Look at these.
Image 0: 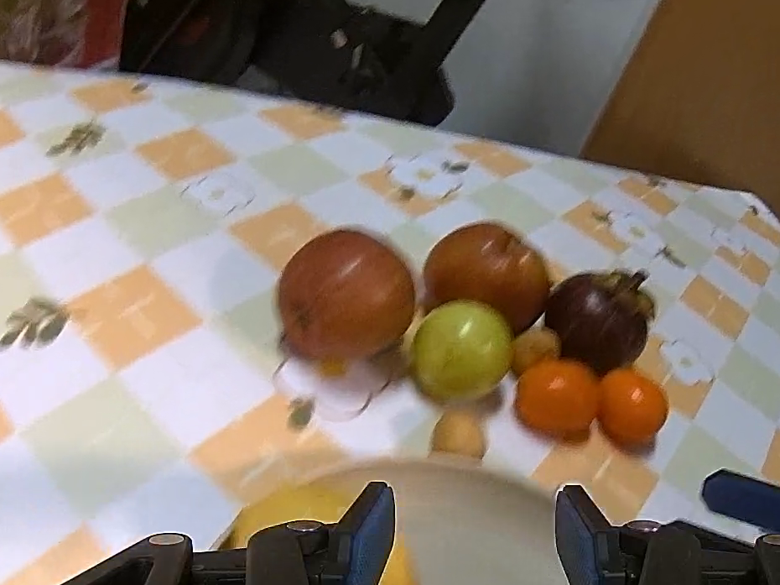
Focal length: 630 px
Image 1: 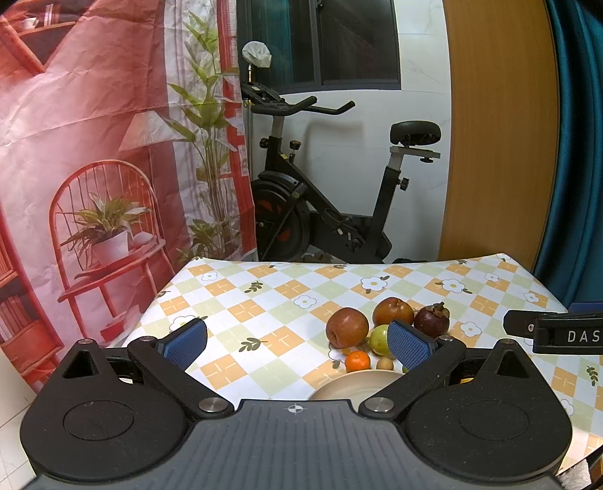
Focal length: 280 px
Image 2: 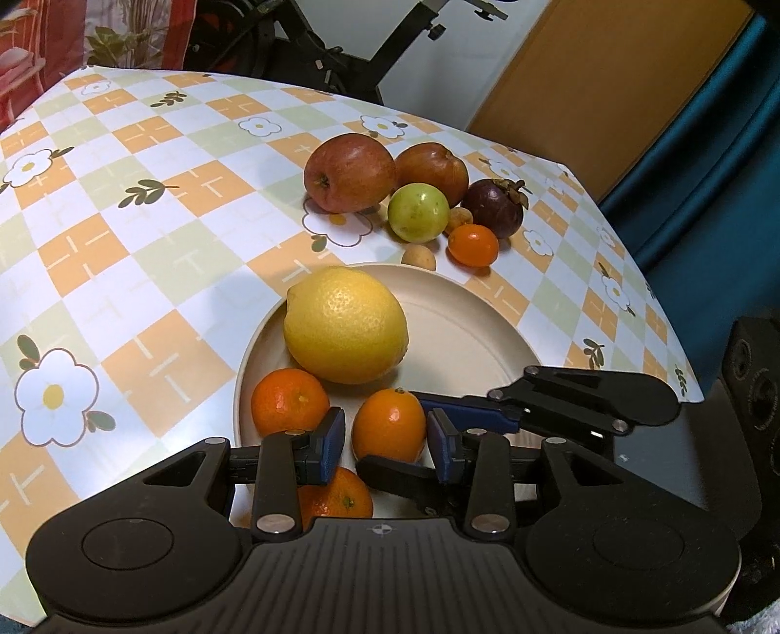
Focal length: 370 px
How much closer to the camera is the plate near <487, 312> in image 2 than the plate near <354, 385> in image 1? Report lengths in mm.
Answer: 98 millimetres
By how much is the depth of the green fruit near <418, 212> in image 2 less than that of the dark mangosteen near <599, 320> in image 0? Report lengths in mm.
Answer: 67 millimetres
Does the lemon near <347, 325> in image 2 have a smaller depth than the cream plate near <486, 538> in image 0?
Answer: Yes
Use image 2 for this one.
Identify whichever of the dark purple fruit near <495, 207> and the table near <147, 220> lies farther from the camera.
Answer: The dark purple fruit
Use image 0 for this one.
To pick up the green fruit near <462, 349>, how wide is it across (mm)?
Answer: Approx. 46 millimetres
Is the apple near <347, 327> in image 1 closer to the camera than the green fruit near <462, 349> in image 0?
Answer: No
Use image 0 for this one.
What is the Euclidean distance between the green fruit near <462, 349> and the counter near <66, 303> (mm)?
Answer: Approx. 196 millimetres
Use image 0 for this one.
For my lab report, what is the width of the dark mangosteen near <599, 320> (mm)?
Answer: Approx. 57 millimetres
